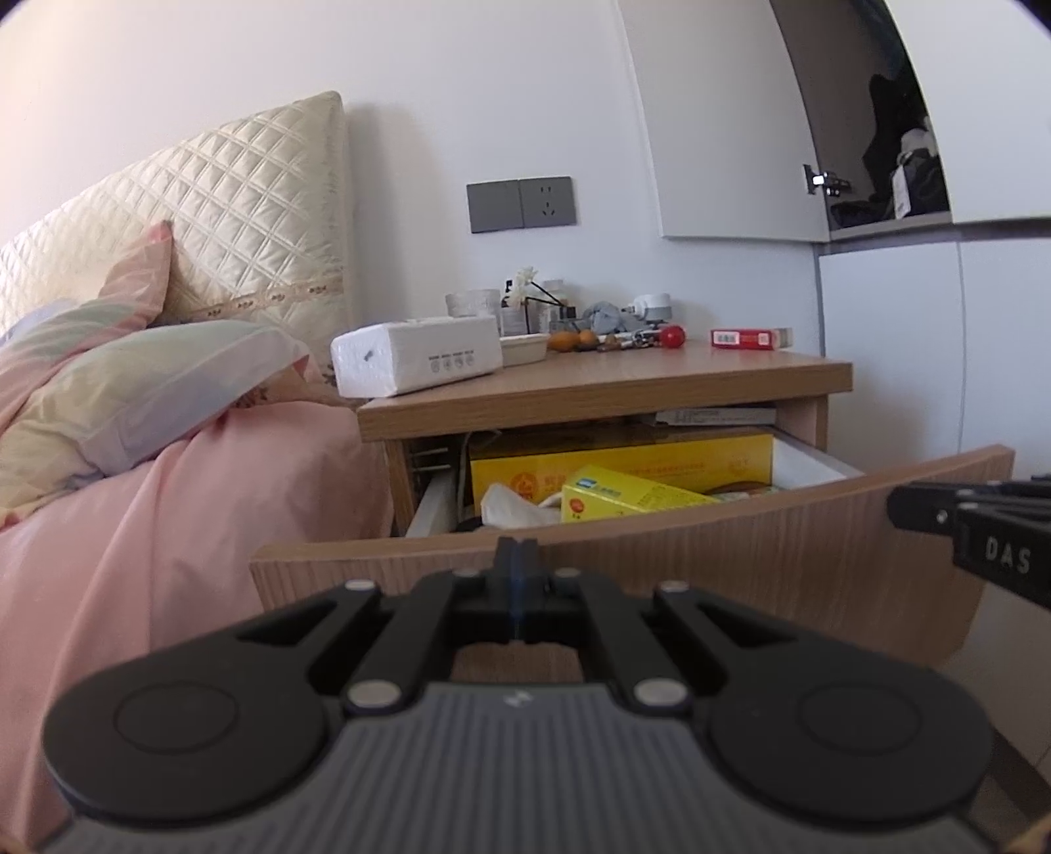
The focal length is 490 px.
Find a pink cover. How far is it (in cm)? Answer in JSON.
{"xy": [131, 526], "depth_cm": 20.7}
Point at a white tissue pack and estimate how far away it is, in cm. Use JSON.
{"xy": [414, 354], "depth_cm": 38.7}
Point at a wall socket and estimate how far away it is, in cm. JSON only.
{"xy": [530, 204], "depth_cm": 73.7}
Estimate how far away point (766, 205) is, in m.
0.725
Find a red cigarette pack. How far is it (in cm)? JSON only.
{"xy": [749, 337], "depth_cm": 49.0}
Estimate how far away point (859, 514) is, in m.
0.166
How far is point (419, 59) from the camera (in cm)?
65.8
